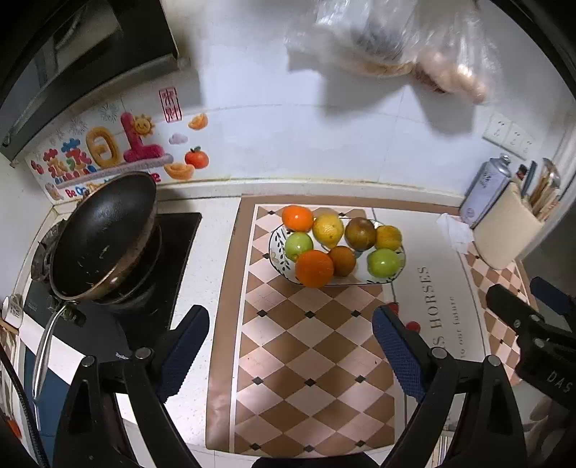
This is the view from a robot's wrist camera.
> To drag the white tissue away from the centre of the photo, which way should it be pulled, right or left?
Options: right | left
right
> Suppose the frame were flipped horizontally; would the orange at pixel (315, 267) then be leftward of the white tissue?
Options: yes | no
no
